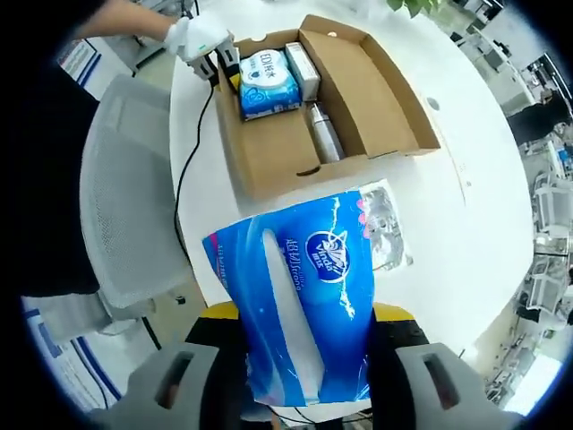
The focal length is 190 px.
Q: Depth of the blue soft tissue pack seen at (300,296) from the viewer (inches)?
A: 3.0
Q: Length of the straight line joining the blue soft tissue pack seen at (300,296) and the box seen at (269,147) (inches)?
A: 10.3
Q: What's the range from the camera to the crinkled silver foil pack seen at (387,228) (inches)?
A: 11.5
Q: Going by depth from the camera, is the box seen at (269,147) the nearer one relative to pixel (266,225)? (Y/N)
A: N
Q: Give me the range from the camera to pixel (393,168). (Unit: inches)
A: 11.7
